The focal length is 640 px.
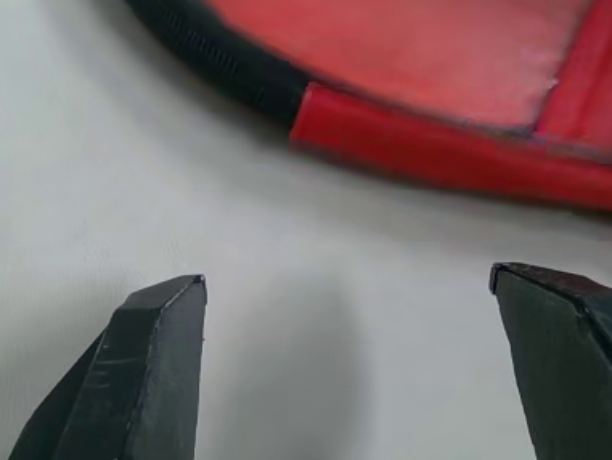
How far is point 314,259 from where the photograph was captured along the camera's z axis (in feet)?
0.449

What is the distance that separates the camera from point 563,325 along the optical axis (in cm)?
8.1

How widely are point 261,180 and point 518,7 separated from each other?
0.099m

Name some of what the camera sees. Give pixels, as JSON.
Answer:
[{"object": "case", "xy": [418, 8]}]

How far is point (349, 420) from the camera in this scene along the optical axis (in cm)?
12.0

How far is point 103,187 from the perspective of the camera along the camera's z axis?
0.430 feet

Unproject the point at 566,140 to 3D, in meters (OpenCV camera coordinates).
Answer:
(0.064, -0.022, 0.155)

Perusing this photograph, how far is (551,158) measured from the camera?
0.150m

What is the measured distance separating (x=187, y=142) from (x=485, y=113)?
7.2 centimetres

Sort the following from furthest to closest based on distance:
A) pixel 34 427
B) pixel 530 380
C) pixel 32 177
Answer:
pixel 32 177 → pixel 530 380 → pixel 34 427

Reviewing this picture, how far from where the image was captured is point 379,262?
0.464 ft

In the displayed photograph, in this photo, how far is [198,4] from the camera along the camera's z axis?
13.8 cm

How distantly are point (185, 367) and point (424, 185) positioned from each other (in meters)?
0.092

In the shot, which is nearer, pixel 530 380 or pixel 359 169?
pixel 530 380

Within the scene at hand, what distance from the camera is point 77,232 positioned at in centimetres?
12.4

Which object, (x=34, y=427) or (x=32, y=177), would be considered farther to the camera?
(x=32, y=177)

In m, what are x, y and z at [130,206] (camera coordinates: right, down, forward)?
(-0.036, -0.005, 0.131)

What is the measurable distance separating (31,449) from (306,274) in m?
0.077
